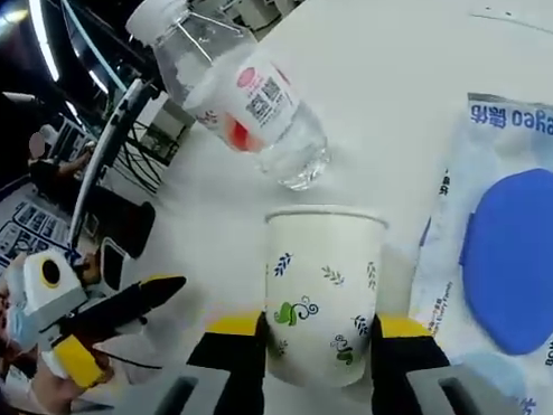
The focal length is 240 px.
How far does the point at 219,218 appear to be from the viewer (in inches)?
9.53

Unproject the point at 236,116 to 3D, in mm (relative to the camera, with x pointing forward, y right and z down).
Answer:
(118, -22, -48)

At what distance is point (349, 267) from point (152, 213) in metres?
0.365

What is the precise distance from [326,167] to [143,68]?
43.7 centimetres

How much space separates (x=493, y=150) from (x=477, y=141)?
0.042ft

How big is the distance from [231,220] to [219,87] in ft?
0.475

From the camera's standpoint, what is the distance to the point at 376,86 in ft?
0.621

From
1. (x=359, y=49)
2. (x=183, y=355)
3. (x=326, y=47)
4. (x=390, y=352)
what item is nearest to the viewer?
(x=390, y=352)

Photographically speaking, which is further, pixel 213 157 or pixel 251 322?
pixel 213 157

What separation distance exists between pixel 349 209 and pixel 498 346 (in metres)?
0.111

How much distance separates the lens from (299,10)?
449 millimetres

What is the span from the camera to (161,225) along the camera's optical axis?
1.085 feet

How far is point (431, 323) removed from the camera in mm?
93

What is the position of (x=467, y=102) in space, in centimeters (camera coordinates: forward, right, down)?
(12.7, 14.6, -8.7)

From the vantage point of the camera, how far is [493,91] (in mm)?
114

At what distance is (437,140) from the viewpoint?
135 millimetres

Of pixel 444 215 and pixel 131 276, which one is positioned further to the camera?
pixel 131 276

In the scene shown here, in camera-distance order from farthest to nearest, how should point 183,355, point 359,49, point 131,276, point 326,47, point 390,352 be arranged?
point 131,276, point 326,47, point 359,49, point 183,355, point 390,352

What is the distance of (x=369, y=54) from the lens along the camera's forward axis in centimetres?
21.6

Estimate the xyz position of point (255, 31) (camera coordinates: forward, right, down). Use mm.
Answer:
(3222, -498, -2991)

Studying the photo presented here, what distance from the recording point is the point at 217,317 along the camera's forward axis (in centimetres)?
19.3

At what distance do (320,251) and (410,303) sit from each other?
6.8 cm

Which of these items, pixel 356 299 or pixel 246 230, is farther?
pixel 246 230
